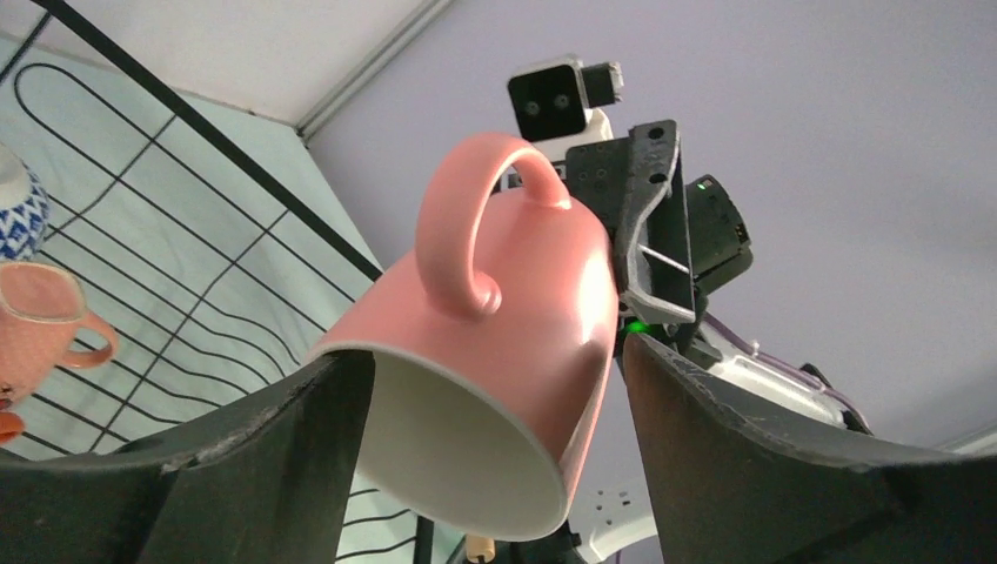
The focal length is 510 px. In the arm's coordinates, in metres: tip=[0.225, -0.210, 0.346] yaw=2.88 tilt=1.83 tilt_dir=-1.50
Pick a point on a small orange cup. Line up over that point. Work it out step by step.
Small orange cup: at (41, 323)
Where the gripper would land: (409, 401)
Offset right in the image ≈ -0.112 m
Offset up in the image ≈ 0.109 m
Image right, in the arm's axes = (cos(yaw), sin(yaw)) = (cos(2.88), sin(2.88)) = (-0.966, 0.259)
Image up, in the arm's axes = (-sin(yaw), cos(yaw)) = (-0.259, -0.966)
Move = offset right × image right + offset up × image up = -0.112 × (-0.966, 0.259) + 0.109 × (-0.259, -0.966) = (0.080, -0.134) m
Goal = tip + move = (0.225, -0.210) + (0.080, -0.134) = (0.305, -0.344) m
Length of the move = √(0.080² + (-0.134)²) = 0.156 m
Lined up before the move (within 0.02 m)? 0.156 ≥ 0.02, so no
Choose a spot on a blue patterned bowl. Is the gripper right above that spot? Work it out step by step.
Blue patterned bowl: at (18, 212)
Where the gripper would land: (409, 401)
Offset right in the image ≈ -0.188 m
Offset up in the image ≈ 0.204 m
Image right, in the arm's axes = (cos(yaw), sin(yaw)) = (cos(2.88), sin(2.88)) = (-0.966, 0.259)
Image up, in the arm's axes = (-sin(yaw), cos(yaw)) = (-0.259, -0.966)
Move = offset right × image right + offset up × image up = -0.188 × (-0.966, 0.259) + 0.204 × (-0.259, -0.966) = (0.129, -0.246) m
Goal = tip + move = (0.225, -0.210) + (0.129, -0.246) = (0.354, -0.456) m
Length of the move = √(0.129² + (-0.246)²) = 0.278 m
Lined up (within 0.02 m)? 0.278 ≥ 0.02, so no
